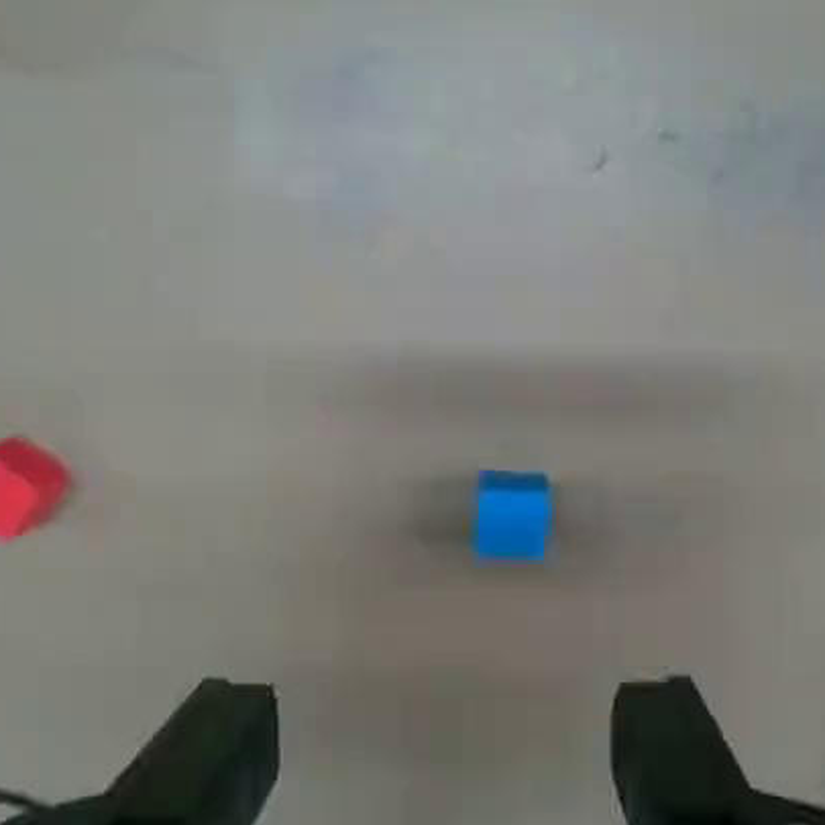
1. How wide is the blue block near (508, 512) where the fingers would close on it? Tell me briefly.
Something like 4.0cm.
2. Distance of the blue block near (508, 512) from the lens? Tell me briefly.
Estimated at 38.7cm.
